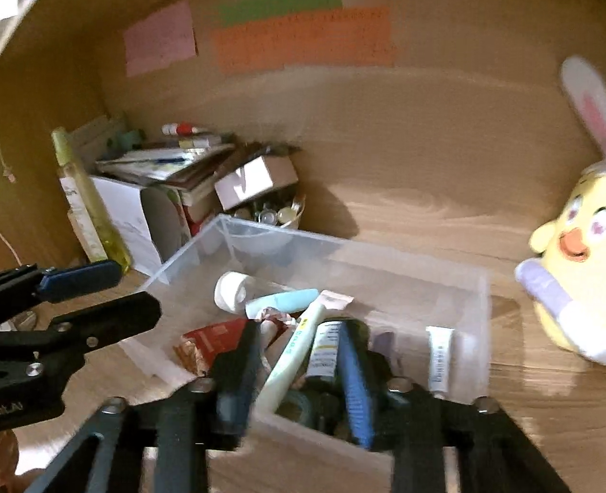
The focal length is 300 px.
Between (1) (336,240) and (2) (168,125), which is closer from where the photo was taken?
(1) (336,240)

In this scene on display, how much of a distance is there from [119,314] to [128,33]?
0.45 m

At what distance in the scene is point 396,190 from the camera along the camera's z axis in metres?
0.33

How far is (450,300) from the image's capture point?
232 mm

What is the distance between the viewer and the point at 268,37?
0.27 metres

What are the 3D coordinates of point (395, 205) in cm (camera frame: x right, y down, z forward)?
(11.0, -5.0, 33.9)

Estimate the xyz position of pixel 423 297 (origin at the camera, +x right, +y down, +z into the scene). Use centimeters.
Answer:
(10.6, 4.4, 24.2)

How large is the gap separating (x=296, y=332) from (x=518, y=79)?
1.045 ft

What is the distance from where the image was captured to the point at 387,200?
339 millimetres

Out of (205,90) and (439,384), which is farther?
(205,90)

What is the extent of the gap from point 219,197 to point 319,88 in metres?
0.17

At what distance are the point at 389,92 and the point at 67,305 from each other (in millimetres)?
485

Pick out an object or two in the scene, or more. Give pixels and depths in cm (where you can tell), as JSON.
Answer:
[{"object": "clear plastic bin", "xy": [471, 288]}, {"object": "pale green tube", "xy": [291, 360], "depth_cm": 20.6}, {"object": "light blue tube", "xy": [289, 300], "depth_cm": 27.4}, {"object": "dark bottle", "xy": [327, 351], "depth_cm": 19.2}, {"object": "white roll", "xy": [231, 291], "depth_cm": 26.3}]

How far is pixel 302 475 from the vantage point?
16.1 cm

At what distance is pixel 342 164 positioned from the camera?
33.5cm

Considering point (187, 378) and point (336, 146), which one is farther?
point (336, 146)

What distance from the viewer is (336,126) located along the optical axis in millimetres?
311

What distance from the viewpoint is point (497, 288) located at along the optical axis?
0.919 feet
